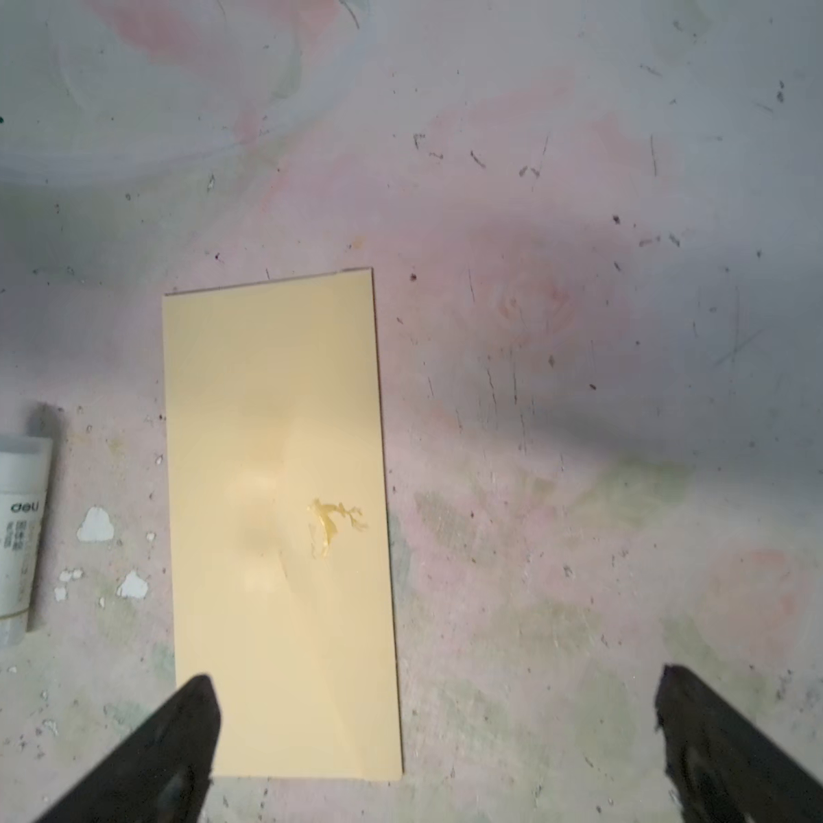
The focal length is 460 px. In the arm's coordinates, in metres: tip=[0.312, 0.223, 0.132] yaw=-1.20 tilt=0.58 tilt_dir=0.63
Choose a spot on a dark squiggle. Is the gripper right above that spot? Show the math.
Dark squiggle: at (336, 523)
Spot straight below the gripper: (470, 572)
Offset right in the picture ≈ -0.062 m
Offset up in the picture ≈ 0.020 m
Picture right, in the arm's axes = (cos(yaw), sin(yaw)) = (cos(-1.20), sin(-1.20)) = (0.362, -0.932)
Picture up, in the arm's axes = (-sin(yaw), cos(yaw)) = (0.932, 0.362)
Move = offset right × picture right + offset up × picture up = -0.062 × (0.362, -0.932) + 0.020 × (0.932, 0.362) = (-0.004, 0.065) m
Goal = tip + move = (0.312, 0.223) + (-0.004, 0.065) = (0.308, 0.288) m
Length of the move = √((-0.004)² + 0.065²) = 0.065 m
Lined up (within 0.02 m)? 0.065 ≥ 0.02, so no
